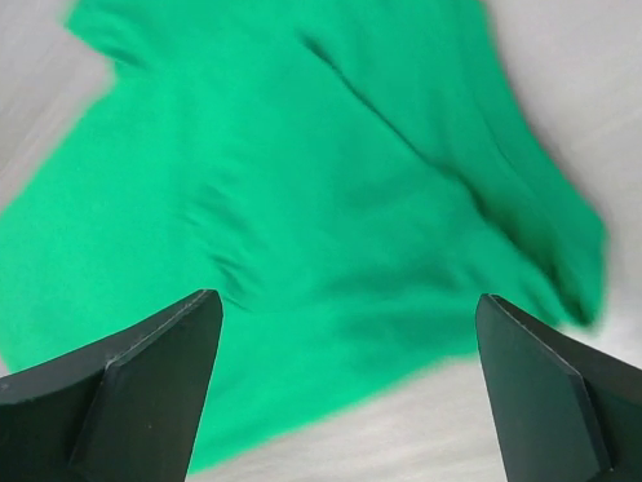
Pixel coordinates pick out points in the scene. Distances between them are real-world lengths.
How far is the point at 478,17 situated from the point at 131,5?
0.26m

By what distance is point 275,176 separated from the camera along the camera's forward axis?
34.0cm

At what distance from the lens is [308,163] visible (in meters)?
0.33

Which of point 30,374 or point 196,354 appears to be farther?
point 196,354

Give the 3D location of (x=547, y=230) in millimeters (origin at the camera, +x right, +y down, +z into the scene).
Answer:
(121, -6, 263)

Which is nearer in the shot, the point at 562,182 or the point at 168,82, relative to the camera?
the point at 562,182

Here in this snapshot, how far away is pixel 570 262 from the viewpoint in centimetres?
26.0

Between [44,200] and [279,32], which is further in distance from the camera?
[44,200]

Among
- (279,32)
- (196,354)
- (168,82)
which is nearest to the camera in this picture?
(196,354)

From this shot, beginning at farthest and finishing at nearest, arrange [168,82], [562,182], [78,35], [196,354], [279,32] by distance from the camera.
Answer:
[78,35], [168,82], [279,32], [562,182], [196,354]

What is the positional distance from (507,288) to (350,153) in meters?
0.12

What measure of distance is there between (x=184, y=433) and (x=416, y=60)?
0.757 ft

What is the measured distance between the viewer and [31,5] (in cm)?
43.5

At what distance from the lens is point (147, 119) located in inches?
15.19

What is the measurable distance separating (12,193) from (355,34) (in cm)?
39.2

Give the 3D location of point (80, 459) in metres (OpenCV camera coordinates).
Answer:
(-0.036, 0.033, 0.078)

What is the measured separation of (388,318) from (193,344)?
21.2 centimetres

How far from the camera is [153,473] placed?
0.10 m

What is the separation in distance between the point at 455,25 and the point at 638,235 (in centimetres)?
14.4

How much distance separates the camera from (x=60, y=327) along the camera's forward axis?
51.6 cm

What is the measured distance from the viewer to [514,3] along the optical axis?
0.25 m

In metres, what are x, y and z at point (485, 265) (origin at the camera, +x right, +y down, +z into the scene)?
(0.094, 0.014, 0.283)

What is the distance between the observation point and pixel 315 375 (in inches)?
14.26
